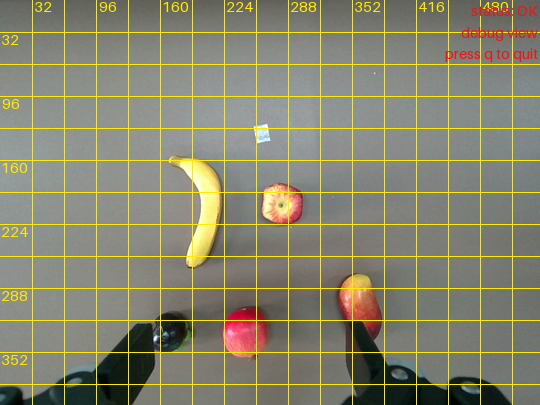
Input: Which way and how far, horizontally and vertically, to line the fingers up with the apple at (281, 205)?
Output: 2.3 centimetres to the right and 3.3 centimetres up
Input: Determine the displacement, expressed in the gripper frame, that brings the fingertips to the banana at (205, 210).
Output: 9.9 centimetres to the left, 2.3 centimetres up and 37.1 centimetres forward
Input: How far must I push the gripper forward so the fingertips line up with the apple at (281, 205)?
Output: 34.7 centimetres
